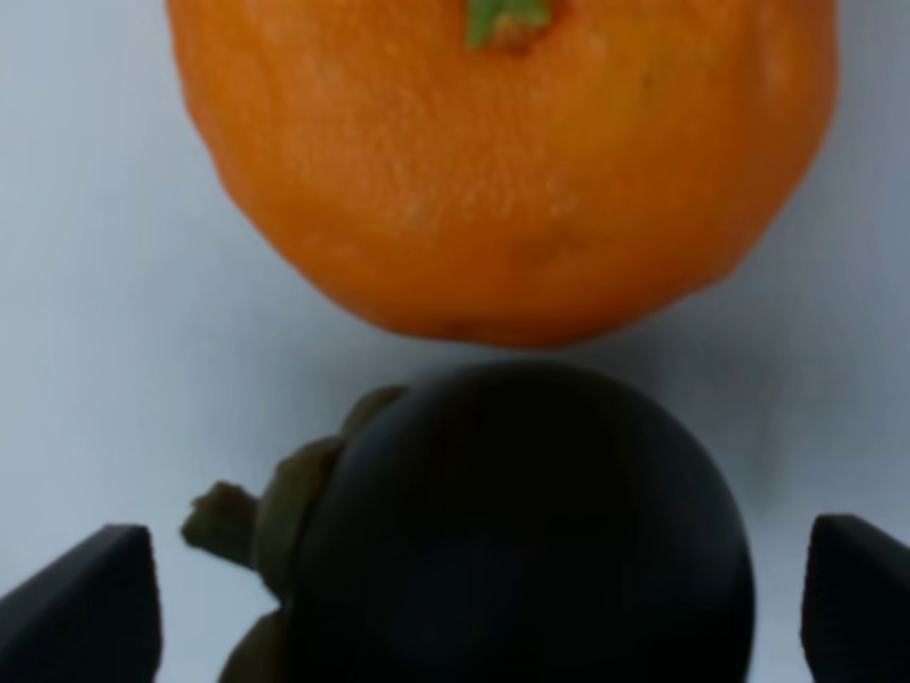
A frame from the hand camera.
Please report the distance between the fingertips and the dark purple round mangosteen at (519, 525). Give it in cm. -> approximately 2.8cm
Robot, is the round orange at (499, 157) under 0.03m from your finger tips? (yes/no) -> no
